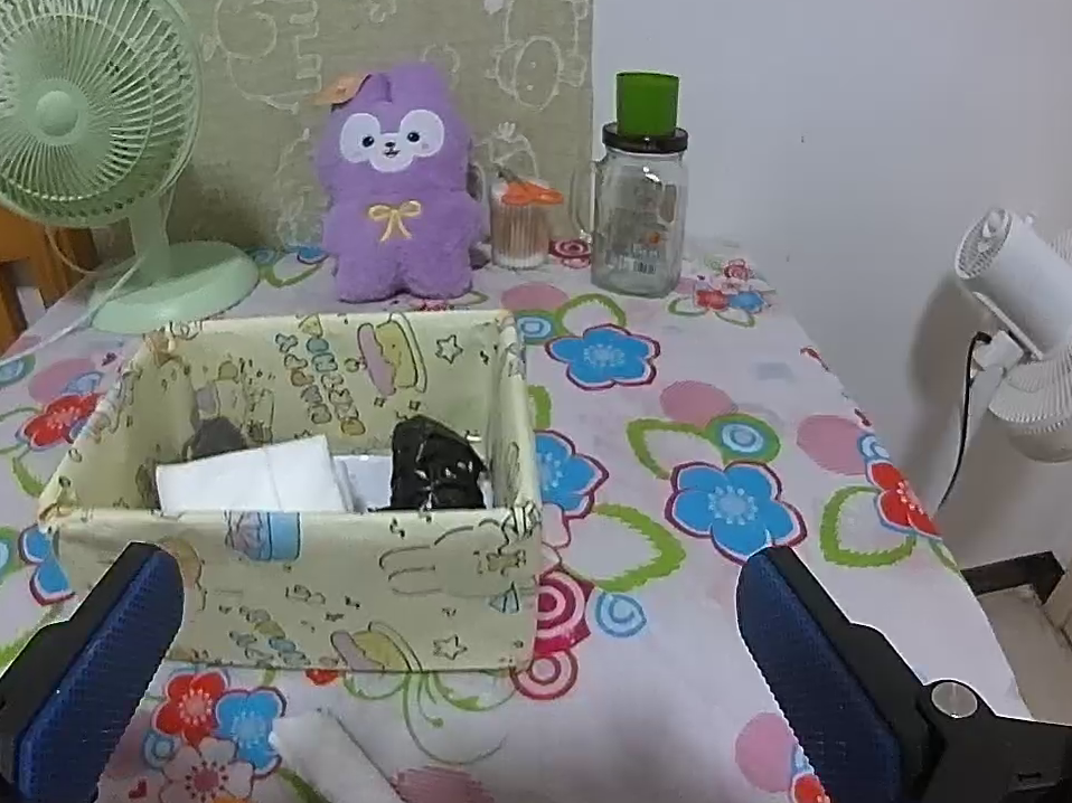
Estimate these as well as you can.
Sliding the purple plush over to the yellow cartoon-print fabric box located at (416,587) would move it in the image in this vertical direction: down.
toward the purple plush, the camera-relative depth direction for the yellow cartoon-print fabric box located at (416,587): farther
